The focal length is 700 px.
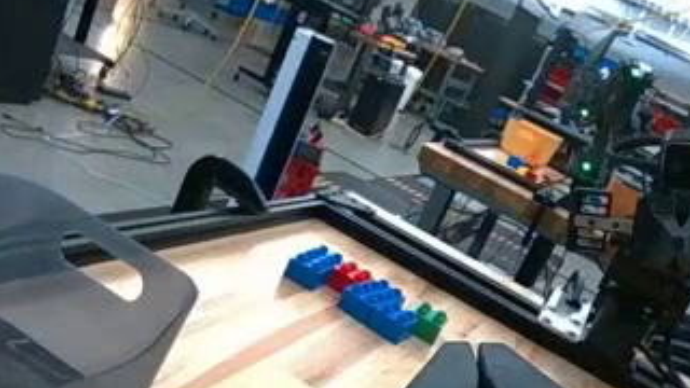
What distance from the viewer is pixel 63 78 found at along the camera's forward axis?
12.911ft

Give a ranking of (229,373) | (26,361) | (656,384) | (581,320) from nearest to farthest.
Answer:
1. (26,361)
2. (229,373)
3. (656,384)
4. (581,320)

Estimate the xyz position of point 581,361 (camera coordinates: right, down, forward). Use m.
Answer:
(0.251, 0.177, 0.711)

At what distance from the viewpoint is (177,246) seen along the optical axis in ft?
1.964

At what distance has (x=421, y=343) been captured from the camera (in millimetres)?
606

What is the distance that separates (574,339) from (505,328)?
0.075 metres

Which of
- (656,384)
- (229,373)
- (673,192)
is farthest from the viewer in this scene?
(656,384)

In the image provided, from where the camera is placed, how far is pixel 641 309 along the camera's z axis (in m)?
0.697

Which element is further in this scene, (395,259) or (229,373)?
(395,259)

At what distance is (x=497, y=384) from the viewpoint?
0.084 meters

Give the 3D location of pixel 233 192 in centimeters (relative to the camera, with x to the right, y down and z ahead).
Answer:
(-10.7, 0.0, 70.6)

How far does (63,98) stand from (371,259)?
348.5 cm

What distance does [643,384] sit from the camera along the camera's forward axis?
68.7 centimetres

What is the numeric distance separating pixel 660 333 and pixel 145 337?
1.820 feet

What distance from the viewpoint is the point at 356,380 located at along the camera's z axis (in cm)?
50.4

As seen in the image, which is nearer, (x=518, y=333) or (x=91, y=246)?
(x=91, y=246)

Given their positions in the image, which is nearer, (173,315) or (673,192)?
(173,315)

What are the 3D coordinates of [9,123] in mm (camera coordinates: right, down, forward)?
(-1447, -296, 3227)

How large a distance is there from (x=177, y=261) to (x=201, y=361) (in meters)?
0.139

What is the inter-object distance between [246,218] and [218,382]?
27.2cm

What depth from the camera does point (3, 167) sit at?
2.795 meters

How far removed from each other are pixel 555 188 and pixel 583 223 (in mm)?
1289

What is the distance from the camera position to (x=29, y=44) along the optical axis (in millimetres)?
3372
